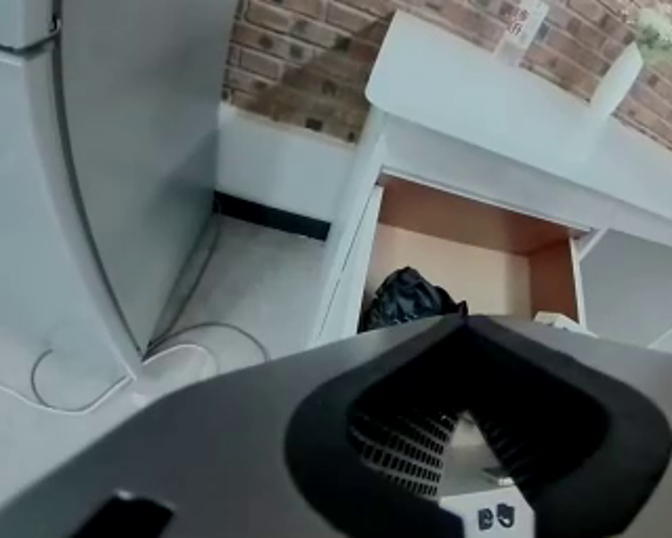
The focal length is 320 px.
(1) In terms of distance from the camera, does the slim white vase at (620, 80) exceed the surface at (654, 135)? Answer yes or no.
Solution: No.
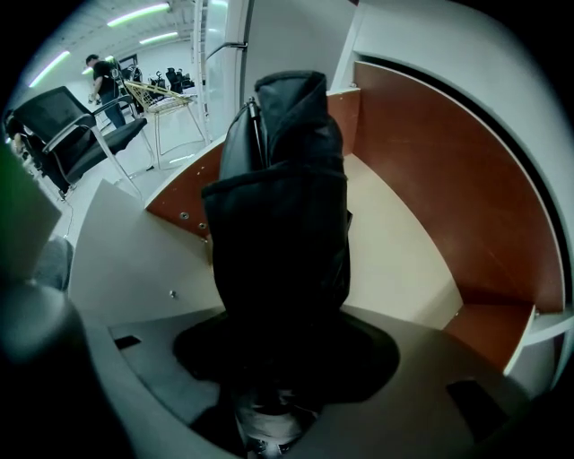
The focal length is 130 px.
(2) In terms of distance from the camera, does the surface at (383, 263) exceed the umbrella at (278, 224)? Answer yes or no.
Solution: Yes.
